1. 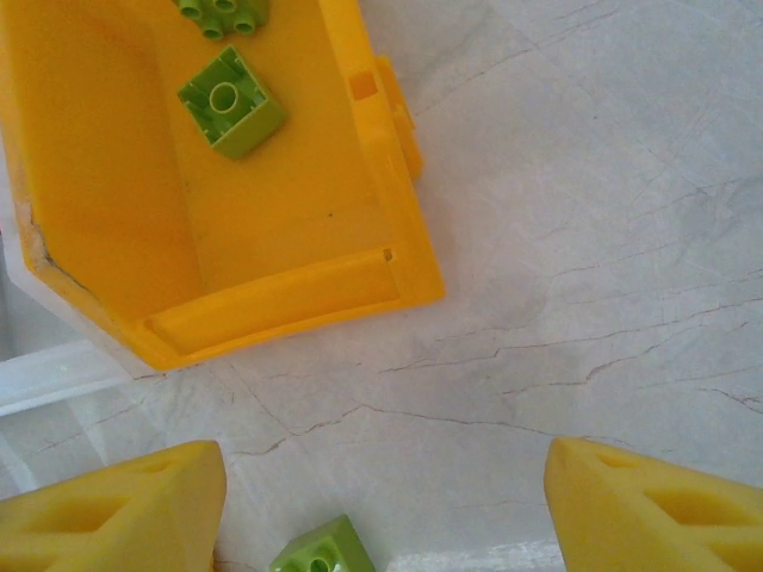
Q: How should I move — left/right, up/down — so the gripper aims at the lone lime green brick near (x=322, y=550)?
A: left by 2.2 centimeters; down by 9.9 centimeters
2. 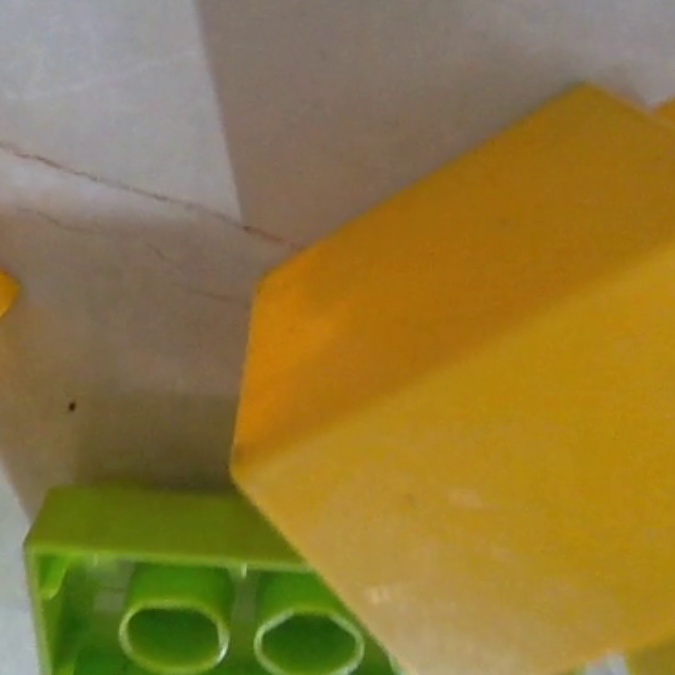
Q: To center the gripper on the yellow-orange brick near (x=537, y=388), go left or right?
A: right
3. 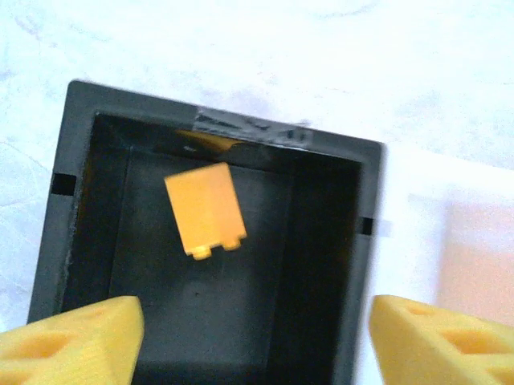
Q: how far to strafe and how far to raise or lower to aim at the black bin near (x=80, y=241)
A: left by 6.2 centimeters; up by 0.8 centimeters
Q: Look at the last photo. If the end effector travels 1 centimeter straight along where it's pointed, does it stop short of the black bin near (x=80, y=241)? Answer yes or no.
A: yes
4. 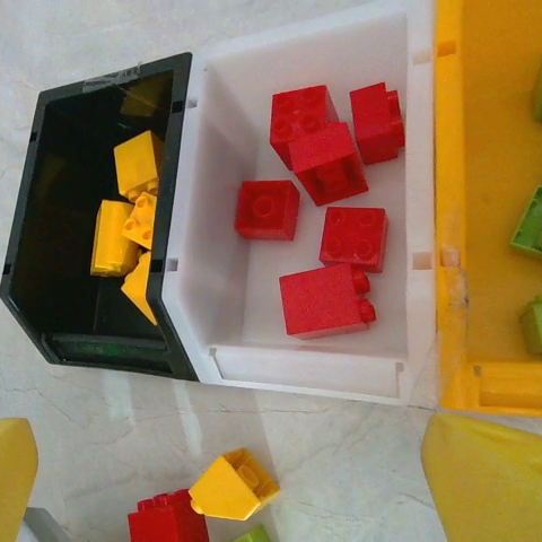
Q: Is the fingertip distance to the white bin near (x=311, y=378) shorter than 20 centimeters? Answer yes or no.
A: yes
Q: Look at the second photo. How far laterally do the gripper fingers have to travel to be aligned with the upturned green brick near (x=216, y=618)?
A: left by 0.8 centimeters
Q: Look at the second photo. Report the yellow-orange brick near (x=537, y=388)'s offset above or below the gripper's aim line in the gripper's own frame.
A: up by 4.6 centimeters
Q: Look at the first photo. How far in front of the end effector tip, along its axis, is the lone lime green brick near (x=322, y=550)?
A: 4.9 centimeters
